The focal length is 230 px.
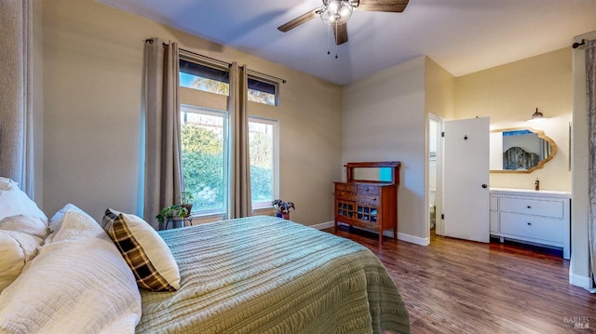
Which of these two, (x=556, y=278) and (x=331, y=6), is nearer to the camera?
(x=331, y=6)

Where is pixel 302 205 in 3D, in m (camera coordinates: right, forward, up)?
(0.07, 4.12, -0.68)

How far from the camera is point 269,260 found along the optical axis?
1.30m

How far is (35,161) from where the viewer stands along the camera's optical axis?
6.73 feet

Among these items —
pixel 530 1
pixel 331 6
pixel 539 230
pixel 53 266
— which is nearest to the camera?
pixel 53 266

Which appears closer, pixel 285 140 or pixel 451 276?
pixel 451 276

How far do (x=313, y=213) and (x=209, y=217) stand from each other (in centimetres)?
189

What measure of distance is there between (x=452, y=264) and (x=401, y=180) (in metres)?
1.37

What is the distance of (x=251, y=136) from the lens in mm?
3627

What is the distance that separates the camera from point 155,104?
8.50 ft

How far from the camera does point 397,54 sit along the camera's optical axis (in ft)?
11.2

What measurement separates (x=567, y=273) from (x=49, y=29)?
577 cm

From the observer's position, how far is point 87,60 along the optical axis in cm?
235

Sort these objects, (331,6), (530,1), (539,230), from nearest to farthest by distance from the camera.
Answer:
(331,6) < (530,1) < (539,230)

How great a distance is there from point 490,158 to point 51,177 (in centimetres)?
583

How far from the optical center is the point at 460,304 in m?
1.98

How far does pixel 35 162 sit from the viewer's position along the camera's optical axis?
2051mm

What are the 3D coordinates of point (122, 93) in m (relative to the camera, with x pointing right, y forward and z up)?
(-1.91, 2.54, 0.80)

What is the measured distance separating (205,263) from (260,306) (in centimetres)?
48

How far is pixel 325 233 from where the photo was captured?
5.86 ft

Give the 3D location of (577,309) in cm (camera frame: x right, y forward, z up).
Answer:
(229, 190, -116)

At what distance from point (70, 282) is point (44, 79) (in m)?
2.52
